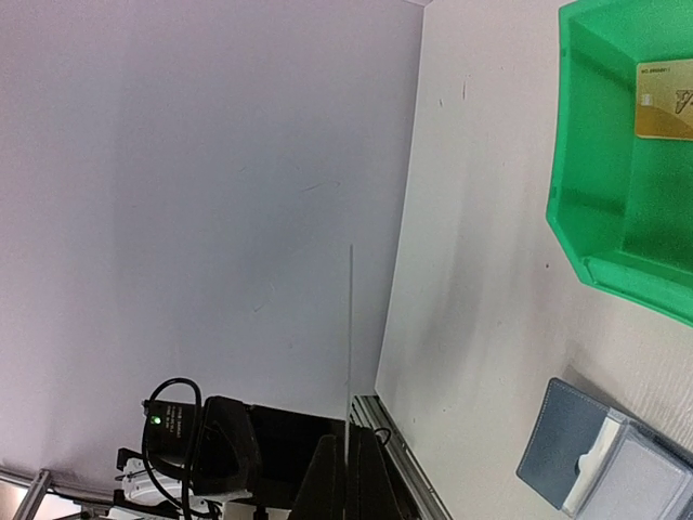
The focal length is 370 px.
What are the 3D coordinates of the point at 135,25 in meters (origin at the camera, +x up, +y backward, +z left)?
(0.379, -0.456, 0.327)

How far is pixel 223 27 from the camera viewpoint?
0.49m

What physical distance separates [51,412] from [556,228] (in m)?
0.86

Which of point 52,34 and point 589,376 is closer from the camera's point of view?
point 589,376

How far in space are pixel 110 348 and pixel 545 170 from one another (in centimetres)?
68.7

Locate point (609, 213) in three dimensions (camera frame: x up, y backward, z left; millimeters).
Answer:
(31, -203, -180)

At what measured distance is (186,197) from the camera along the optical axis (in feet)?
1.78

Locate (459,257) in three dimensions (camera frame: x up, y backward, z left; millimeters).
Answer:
(4, -438, -147)

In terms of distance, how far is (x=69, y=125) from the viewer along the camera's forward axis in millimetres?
466

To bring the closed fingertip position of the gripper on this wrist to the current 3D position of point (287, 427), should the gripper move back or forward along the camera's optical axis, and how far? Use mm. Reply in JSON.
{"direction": "forward", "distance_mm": 128}

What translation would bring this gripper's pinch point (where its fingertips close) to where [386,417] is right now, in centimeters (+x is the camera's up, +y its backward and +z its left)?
(-22.4, -52.0, -8.4)

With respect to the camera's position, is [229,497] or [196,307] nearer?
[229,497]

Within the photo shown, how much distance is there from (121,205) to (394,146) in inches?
17.96

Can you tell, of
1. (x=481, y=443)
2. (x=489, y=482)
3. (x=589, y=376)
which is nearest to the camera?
(x=589, y=376)

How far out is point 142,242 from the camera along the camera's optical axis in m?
0.54

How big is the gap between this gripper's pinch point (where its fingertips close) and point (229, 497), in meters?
0.11

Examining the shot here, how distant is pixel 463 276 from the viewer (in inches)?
16.80

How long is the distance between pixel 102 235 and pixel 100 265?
0.05 m

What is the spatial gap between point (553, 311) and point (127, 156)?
59.8 cm

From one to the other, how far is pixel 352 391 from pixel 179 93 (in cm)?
60.5

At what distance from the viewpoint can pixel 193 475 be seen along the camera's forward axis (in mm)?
185

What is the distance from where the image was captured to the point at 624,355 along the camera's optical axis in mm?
203

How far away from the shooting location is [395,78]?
1.879 ft

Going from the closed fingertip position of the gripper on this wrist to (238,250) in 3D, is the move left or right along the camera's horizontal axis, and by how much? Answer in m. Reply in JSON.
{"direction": "left", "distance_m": 0.159}

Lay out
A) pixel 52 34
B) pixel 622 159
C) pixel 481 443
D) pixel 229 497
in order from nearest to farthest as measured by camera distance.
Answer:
pixel 229 497 → pixel 622 159 → pixel 481 443 → pixel 52 34

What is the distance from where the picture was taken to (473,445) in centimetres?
36.6

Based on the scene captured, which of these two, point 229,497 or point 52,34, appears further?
point 52,34
